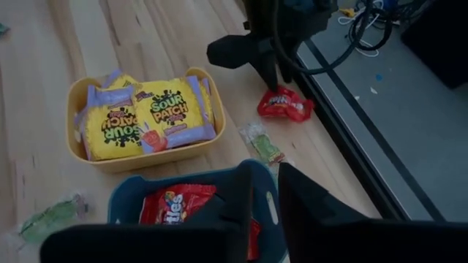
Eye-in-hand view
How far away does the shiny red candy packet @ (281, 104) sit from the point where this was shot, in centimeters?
Approximately 33.8 cm.
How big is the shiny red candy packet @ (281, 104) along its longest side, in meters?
I'd guess 0.082 m.
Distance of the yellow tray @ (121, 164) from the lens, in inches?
The depth is 9.3 in.
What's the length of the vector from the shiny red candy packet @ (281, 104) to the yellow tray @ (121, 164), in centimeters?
Roughly 21.8 cm in a straight line.
